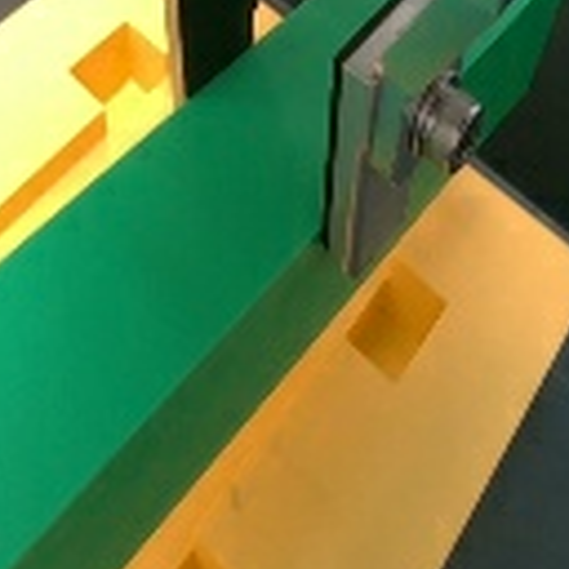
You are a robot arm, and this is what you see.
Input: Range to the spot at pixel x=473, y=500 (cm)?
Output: Roughly 20.8cm
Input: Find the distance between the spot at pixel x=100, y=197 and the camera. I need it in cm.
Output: Roughly 13.1cm
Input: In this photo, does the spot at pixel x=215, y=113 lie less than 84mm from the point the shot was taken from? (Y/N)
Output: N
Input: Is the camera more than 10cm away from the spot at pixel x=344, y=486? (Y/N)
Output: Y
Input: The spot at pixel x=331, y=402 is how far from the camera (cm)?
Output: Roughly 21.8cm
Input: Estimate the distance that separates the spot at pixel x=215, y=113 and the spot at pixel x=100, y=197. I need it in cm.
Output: Roughly 2.8cm
